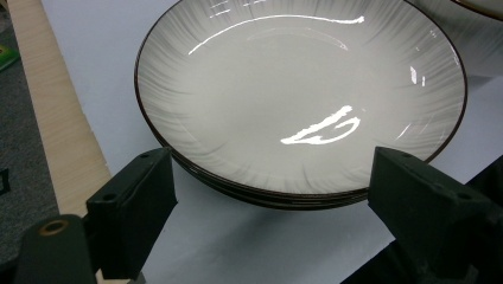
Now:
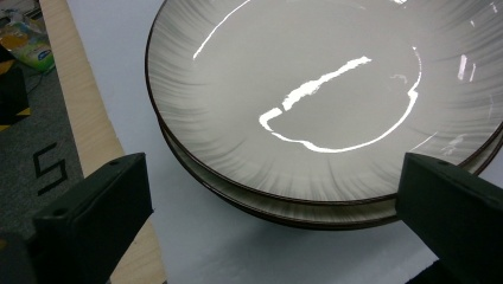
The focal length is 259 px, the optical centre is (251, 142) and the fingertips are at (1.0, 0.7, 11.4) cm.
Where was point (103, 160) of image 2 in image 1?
[75, 155]
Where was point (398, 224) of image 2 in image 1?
[361, 205]
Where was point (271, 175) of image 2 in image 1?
[249, 174]
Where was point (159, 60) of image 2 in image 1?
[148, 66]
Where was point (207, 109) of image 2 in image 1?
[191, 114]
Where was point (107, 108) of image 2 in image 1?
[81, 102]
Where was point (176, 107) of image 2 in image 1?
[162, 109]
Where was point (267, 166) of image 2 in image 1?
[246, 165]
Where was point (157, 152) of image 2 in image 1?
[135, 147]
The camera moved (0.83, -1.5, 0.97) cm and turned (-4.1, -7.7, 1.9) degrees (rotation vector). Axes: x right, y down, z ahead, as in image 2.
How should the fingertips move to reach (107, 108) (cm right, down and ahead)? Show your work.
In image 1: (81, 102)
Lens distortion: small
With the camera's turn undone = (81, 102) rotated by (4.1, 7.7, -1.9) degrees = (124, 91)
Shift in x = 124 − 107 = 17 px
Pixels from centre = 124 − 251 = -127 px
Depth = (focal length × move right − pixels from centre × move ahead) ÷ shift = (259 × 0.83 − (-127) × 0.97) ÷ 17 = (214.97 − (-123.19)) ÷ 17 = 338.16 ÷ 17 = 19.9 cm
Right of the camera ≈ -11.2 cm
Down from the camera ≈ -2.7 cm
From the fingertips = (right, down, depth) − fingertips = (-11.2, -2.7, 19.9) − (1.0, 0.7, 11.4) = (-12.2, -3.4, 8.5) cm
Between the fingers? no
